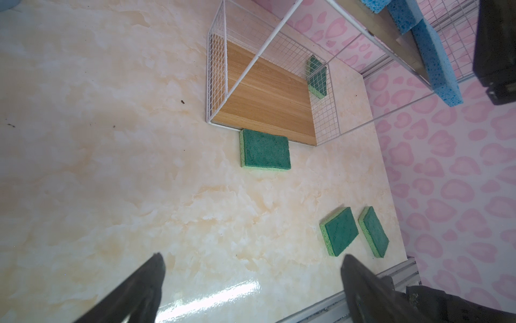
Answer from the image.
From the current fingertip position, the blue sponge @ <443, 80> is reached by moving 24.9 centimeters right, 6.9 centimeters up and 19.1 centimeters forward.
For alignment with the dark green sponge @ <264, 148>, the direction of travel is right.
